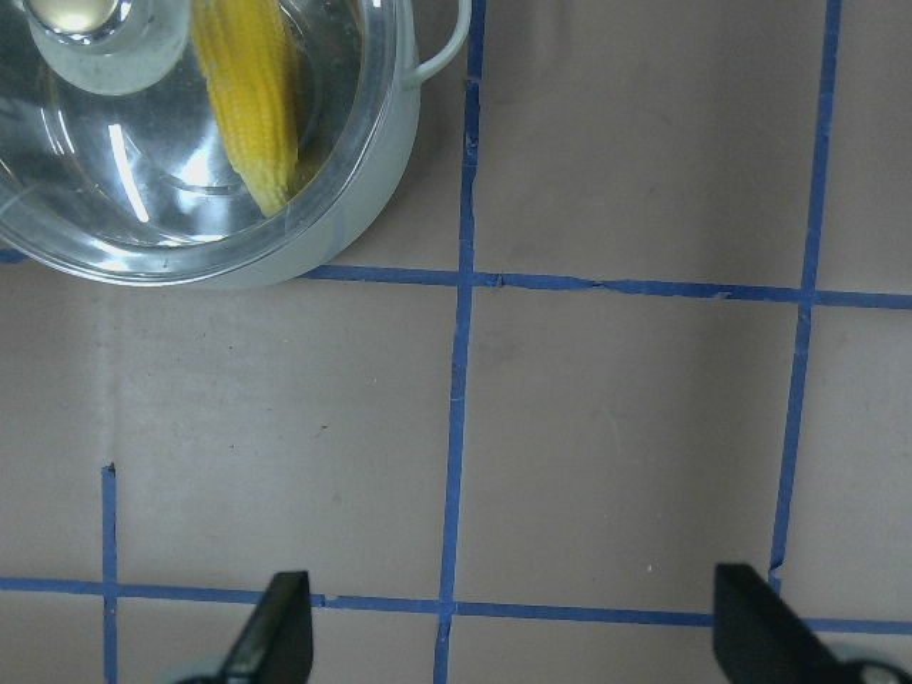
to reach the lid at 137,181 the gripper should move how much each direction in its frame
Use cm. Answer: left by 21.0 cm, then up by 12.8 cm, then forward by 26.1 cm
How far must I translate sideways so my jaws align with the corn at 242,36 in cm? Answer: left by 12.8 cm
How much approach distance remains between the fingertips and the corn in cm? Answer: 21.6 cm
My hand camera: how far up or down to the corn from my aim in cm? Answer: up by 19.8 cm
